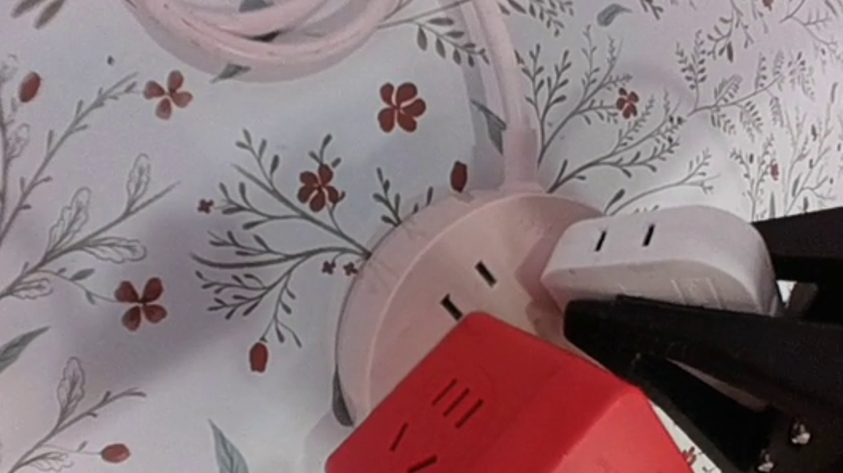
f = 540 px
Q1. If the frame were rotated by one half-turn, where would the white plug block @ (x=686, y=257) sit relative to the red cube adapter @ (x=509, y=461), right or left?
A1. Left.

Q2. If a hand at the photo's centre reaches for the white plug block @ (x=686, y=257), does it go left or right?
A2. Right.

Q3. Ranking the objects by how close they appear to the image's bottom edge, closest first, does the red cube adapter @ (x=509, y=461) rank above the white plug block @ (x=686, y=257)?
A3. Yes.

